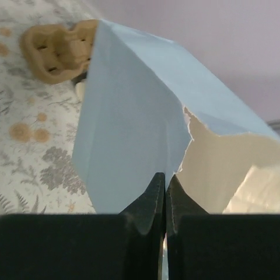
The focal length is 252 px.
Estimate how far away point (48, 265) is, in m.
0.030
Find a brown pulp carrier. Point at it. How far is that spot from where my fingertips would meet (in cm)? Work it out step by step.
Where the fingertips would meet: at (166, 174), depth ≈ 14.9 cm
Brown pulp carrier: at (59, 49), depth ≈ 51.9 cm
Forward = object depth - fingertip depth = 51.9 - 14.9 = 37.0 cm
Right of the fingertips ≈ -22.9 cm
Down from the fingertips ≈ -21.2 cm
Total distance = sqrt(forward^2 + right^2 + down^2) = sqrt(37.0^2 + (-22.9)^2 + (-21.2)^2) = 48.4 cm
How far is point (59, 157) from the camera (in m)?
0.537
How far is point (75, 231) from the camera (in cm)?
3.3
